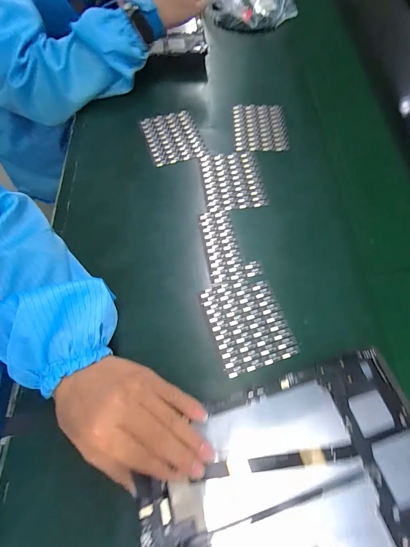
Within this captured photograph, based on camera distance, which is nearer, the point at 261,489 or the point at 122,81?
the point at 261,489

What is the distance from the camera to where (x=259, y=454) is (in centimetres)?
25.1

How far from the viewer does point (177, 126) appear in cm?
46.2

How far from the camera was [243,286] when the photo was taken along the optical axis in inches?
13.71

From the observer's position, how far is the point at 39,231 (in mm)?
311

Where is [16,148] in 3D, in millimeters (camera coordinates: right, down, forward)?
(-416, -277, 664)

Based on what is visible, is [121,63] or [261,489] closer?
[261,489]

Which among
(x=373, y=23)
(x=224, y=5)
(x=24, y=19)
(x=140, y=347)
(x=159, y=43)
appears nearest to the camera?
(x=140, y=347)

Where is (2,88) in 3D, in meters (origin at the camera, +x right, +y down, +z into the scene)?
(-0.298, -0.274, 0.444)

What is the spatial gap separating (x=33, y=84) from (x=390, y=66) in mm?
1085

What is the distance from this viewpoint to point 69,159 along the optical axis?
0.42 meters

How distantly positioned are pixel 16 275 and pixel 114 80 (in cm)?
36.5

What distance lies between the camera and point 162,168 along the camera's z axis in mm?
430

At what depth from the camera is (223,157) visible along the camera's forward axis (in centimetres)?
43.5

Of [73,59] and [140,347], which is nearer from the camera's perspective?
[140,347]

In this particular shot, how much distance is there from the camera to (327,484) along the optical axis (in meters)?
0.24

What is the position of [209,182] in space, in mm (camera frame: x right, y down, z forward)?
(7, -128, 417)

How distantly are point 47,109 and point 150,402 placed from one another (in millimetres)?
472

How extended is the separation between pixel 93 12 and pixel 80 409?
538mm

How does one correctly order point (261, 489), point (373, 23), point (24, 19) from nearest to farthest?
point (261, 489) → point (24, 19) → point (373, 23)

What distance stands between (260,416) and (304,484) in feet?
0.20

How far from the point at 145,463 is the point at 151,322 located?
0.452 ft

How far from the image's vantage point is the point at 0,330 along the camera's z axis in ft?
0.89
